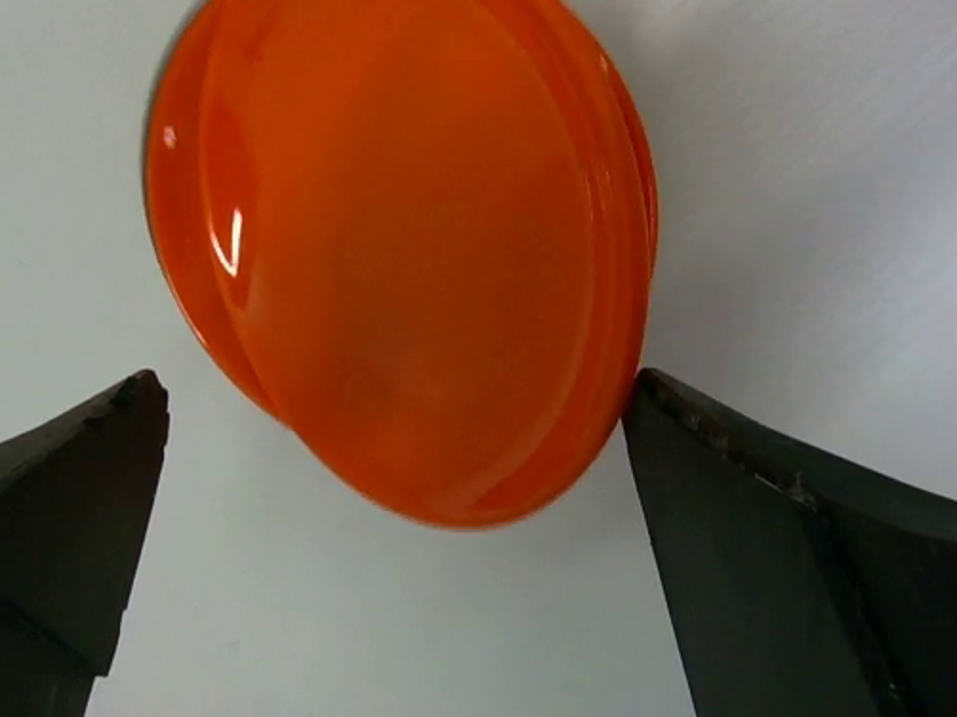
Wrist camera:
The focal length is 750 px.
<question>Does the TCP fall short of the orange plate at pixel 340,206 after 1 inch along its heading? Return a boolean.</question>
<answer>True</answer>
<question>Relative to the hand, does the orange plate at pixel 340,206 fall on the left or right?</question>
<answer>Left</answer>
